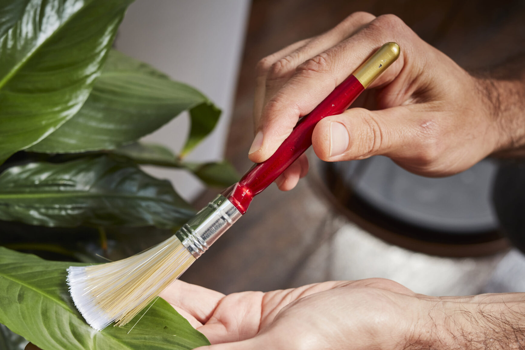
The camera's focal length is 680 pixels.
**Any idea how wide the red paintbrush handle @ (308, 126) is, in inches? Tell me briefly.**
Roughly 0.5 inches.

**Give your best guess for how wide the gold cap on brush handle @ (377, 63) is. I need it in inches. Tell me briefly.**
0.4 inches or so.

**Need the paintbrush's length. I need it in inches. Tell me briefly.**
8.3 inches.

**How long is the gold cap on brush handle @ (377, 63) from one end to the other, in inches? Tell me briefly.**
About 1.1 inches.

